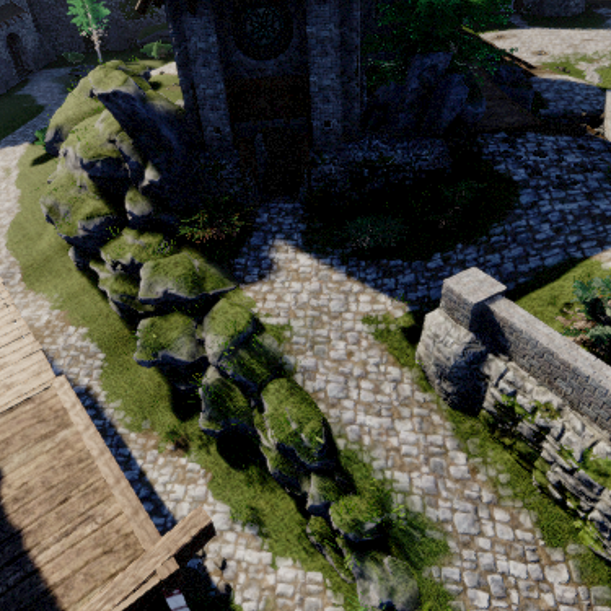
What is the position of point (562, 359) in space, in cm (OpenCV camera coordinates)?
(499, 98, 1100)

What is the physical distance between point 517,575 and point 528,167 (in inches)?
454

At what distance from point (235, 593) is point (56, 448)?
6176 mm

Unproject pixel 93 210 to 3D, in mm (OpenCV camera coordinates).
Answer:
(-7815, -3508, 18216)

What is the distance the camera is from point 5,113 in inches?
1498

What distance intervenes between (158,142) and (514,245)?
472 inches

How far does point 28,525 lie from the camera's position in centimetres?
696

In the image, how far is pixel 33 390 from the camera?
8865 millimetres

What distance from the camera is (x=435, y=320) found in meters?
13.2

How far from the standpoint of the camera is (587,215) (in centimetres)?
1483

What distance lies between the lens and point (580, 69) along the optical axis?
34.5m

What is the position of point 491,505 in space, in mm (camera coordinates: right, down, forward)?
(3968, 4290, 12364)

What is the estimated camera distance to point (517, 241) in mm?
15097

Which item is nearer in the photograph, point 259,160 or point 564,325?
point 564,325

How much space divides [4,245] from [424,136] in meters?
19.1

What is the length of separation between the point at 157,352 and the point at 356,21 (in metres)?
11.6

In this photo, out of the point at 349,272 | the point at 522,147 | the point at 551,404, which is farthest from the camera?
the point at 522,147

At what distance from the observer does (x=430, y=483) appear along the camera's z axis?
12534mm

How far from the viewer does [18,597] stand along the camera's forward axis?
6.29m

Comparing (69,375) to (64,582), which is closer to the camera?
(64,582)

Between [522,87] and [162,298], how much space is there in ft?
58.4

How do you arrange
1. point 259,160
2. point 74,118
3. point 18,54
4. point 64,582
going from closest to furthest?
1. point 64,582
2. point 259,160
3. point 74,118
4. point 18,54

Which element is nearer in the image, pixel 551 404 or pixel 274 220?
pixel 551 404
